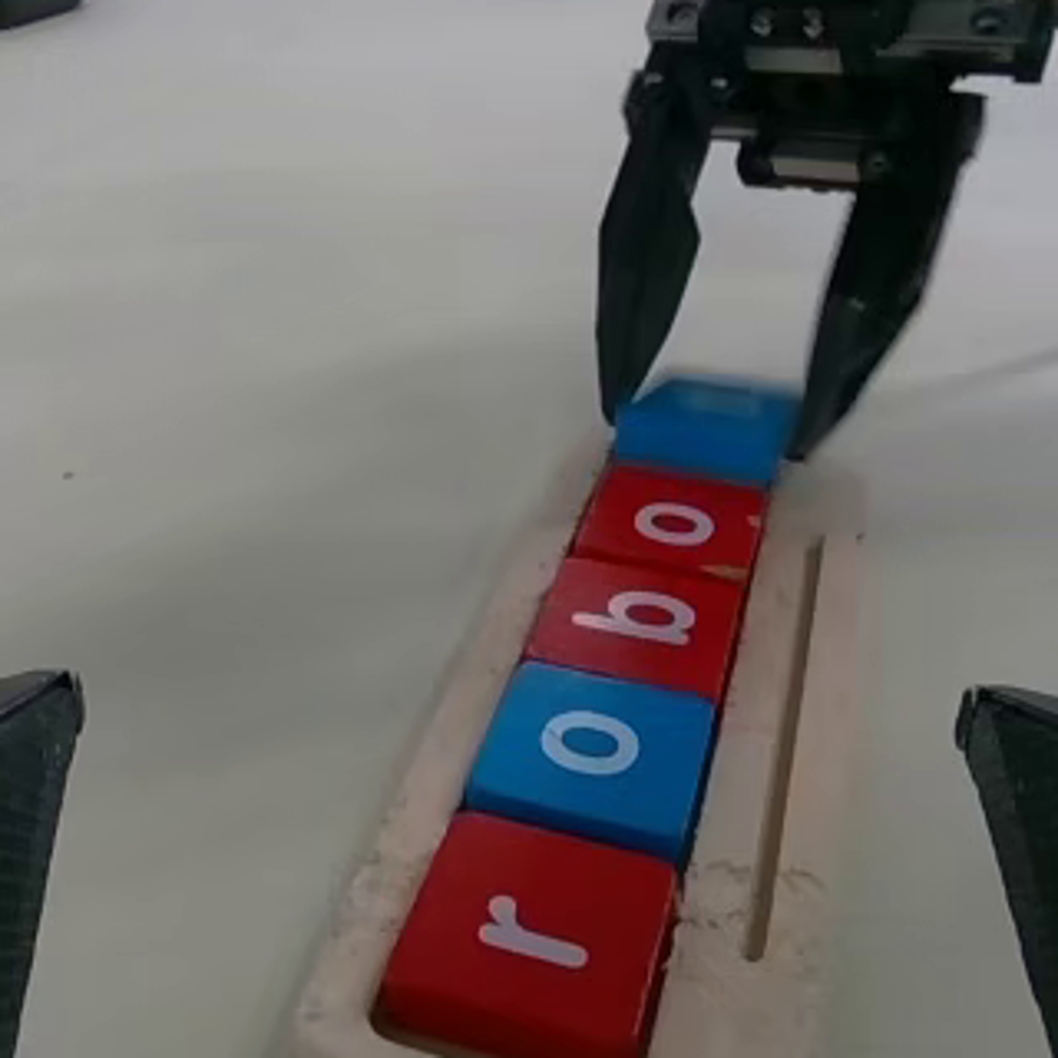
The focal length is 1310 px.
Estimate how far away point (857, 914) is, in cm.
18.0
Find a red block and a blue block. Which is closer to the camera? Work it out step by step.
Red block: at (533, 943), depth ≈ 15.7 cm
Blue block: at (590, 755), depth ≈ 18.5 cm
Depths: 15.7 < 18.5
Answer: red block
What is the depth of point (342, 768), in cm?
20.1
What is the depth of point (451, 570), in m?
0.240
